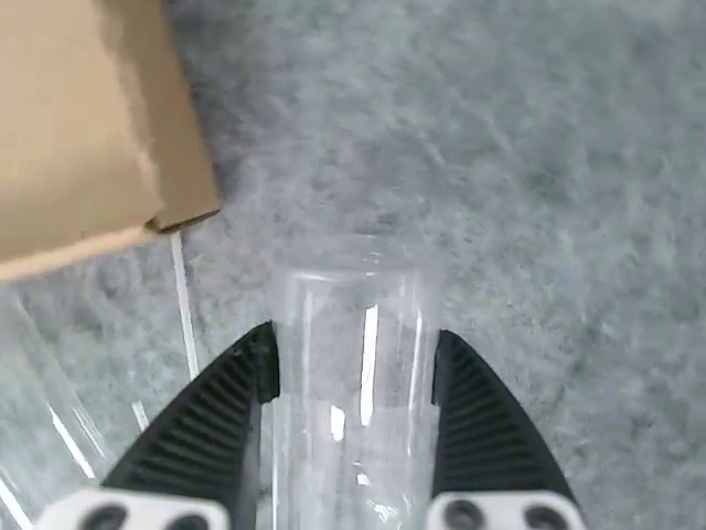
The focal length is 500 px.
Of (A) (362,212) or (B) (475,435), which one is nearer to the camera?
(B) (475,435)

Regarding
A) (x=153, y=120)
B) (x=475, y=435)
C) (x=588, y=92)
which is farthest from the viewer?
(x=588, y=92)

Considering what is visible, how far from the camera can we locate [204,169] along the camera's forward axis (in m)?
0.169

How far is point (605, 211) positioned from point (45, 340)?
0.206 m

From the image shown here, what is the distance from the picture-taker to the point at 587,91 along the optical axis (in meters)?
0.162

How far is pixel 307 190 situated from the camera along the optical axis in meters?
0.173

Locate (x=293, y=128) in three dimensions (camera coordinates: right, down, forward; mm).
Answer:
(-24, -47, 171)

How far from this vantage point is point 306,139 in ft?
0.561

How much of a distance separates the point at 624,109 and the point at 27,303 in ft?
0.725

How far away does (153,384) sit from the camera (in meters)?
0.187

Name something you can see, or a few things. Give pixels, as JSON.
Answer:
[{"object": "uncapped clear bottle", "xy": [348, 276]}]

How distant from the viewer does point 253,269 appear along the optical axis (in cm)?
17.9

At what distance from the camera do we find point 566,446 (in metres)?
0.180

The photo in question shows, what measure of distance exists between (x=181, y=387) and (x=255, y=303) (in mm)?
43

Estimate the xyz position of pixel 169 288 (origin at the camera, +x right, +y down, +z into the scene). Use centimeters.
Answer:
(-7.1, 0.8, 18.2)

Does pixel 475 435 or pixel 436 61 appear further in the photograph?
pixel 436 61

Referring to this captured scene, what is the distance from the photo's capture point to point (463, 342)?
0.421 ft

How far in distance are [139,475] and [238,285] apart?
0.339 feet
